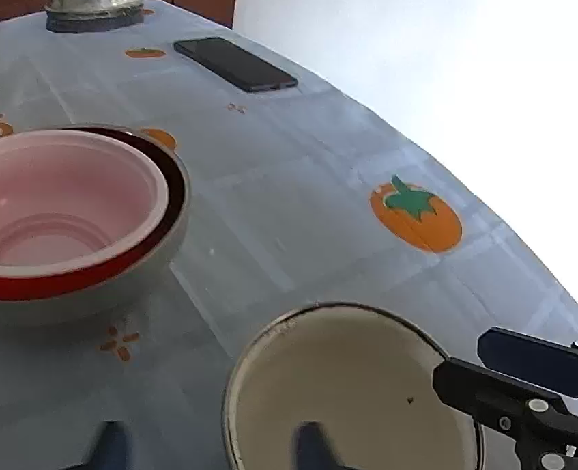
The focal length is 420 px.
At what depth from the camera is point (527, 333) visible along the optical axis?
0.878 feet

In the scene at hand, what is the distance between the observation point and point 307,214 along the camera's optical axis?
29.0cm

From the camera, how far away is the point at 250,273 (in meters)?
0.238

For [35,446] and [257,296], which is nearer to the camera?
[35,446]

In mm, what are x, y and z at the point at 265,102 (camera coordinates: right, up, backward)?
(-19, 135, -413)

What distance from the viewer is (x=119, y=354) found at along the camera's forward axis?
18.0 cm

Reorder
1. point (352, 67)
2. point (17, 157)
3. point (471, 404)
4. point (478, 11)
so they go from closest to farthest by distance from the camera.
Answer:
point (471, 404)
point (17, 157)
point (478, 11)
point (352, 67)

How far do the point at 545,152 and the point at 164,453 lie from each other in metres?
1.528

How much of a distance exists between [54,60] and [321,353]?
18.82 inches

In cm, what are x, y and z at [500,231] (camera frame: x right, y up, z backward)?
(19.5, 1.2, -35.2)

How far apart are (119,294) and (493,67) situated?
158.0cm

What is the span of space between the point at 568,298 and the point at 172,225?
0.342 m

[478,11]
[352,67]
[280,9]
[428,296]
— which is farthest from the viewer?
[280,9]

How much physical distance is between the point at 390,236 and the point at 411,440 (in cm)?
15.5

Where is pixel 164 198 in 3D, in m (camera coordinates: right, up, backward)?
(-0.053, 0.017, -0.177)

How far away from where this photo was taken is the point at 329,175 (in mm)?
334

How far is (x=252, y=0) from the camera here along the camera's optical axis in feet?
7.291

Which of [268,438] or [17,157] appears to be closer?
[268,438]

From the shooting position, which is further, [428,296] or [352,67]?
[352,67]

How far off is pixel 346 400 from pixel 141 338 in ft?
0.339

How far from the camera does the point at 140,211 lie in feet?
0.632

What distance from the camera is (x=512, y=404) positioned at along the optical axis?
11.7 cm

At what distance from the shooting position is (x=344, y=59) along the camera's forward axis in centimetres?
186.9
